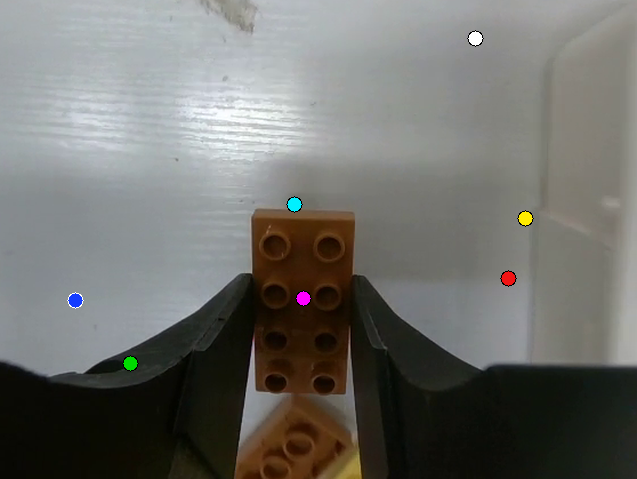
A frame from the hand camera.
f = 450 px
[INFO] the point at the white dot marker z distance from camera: 6 inches
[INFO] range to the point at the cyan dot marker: 7 inches
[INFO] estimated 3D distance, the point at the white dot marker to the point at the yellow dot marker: 3 inches
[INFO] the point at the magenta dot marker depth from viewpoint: 6 inches
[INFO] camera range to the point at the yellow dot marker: 7 inches
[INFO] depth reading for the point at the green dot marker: 3 inches
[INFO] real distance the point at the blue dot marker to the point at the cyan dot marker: 4 inches
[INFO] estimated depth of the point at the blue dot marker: 7 inches
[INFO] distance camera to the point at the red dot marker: 7 inches
